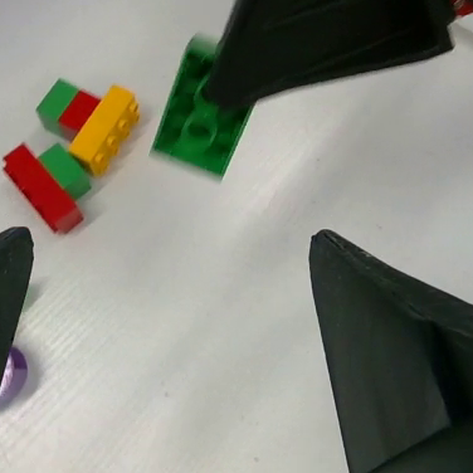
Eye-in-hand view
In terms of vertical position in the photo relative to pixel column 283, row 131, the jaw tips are further down.
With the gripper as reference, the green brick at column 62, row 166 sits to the left.
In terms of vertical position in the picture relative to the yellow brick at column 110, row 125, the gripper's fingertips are further down.
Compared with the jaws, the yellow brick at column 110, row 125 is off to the left.
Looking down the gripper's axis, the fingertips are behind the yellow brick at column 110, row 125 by 17.6 centimeters.
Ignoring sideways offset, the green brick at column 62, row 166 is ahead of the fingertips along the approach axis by 14.4 centimeters.
